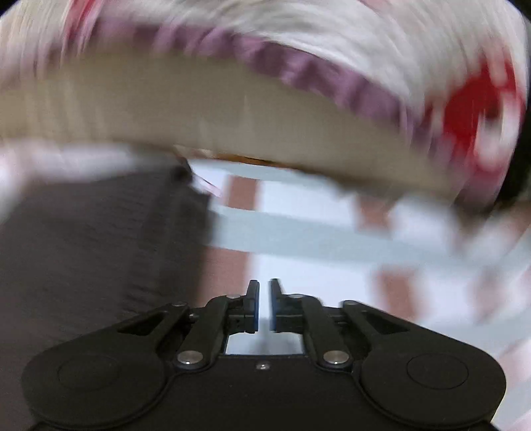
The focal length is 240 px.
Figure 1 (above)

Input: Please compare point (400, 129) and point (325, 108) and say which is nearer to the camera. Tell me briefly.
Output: Looks like point (400, 129).
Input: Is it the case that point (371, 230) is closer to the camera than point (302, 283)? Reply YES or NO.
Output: NO
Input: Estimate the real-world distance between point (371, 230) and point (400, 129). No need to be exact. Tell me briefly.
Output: It comes to 14 centimeters.
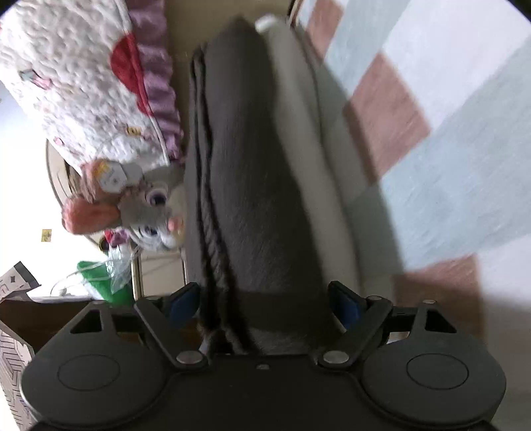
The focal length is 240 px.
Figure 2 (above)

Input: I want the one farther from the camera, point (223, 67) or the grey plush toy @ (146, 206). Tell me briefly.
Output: The grey plush toy @ (146, 206) is the more distant one.
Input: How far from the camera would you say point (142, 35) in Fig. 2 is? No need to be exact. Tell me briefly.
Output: 22 centimeters from the camera.
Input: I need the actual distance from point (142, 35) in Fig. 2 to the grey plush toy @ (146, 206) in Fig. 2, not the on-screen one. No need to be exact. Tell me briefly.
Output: 34 centimeters
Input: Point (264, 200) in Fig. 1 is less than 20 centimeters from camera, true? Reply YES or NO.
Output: NO
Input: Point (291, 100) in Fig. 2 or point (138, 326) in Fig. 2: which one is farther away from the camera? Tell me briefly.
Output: Probably point (291, 100) in Fig. 2.
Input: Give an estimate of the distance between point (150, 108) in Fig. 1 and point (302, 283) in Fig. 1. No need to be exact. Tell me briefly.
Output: 32 centimeters or so.
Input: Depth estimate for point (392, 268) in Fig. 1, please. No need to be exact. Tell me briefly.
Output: Roughly 27 centimeters.
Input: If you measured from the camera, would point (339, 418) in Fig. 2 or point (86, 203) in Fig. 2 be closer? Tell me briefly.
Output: Point (339, 418) in Fig. 2 is the nearer one.
